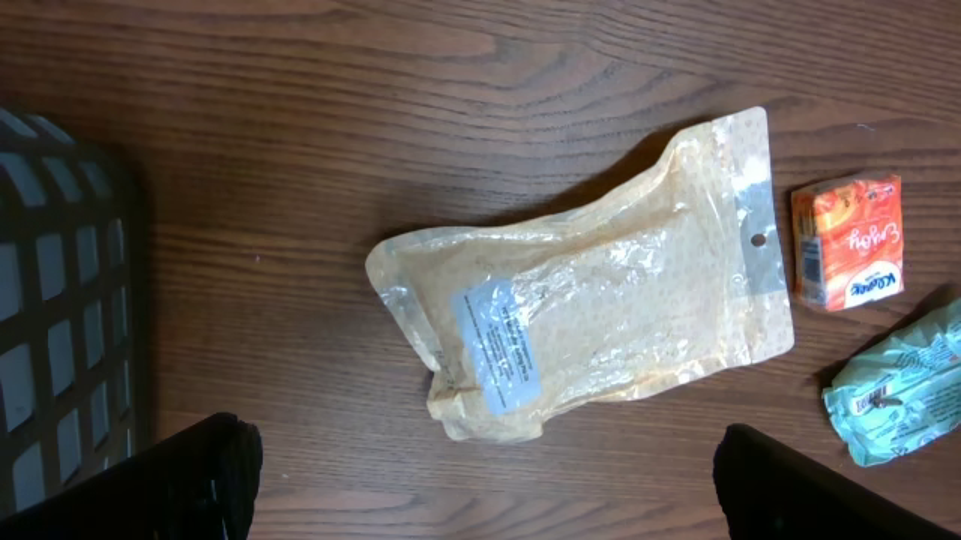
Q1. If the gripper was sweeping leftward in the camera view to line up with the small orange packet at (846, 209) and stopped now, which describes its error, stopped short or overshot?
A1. Overshot

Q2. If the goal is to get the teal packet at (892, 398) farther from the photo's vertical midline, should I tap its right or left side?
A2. Left

